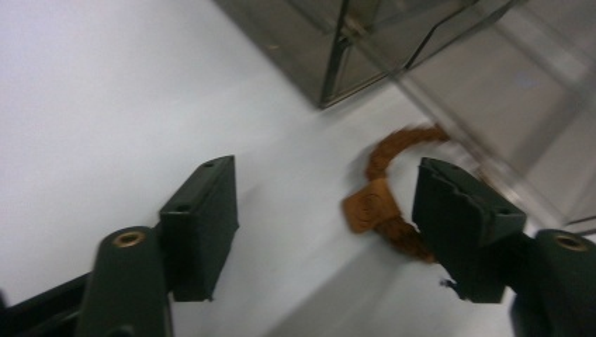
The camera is 100 millimetres above the table.
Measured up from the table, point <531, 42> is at 0 millimetres.
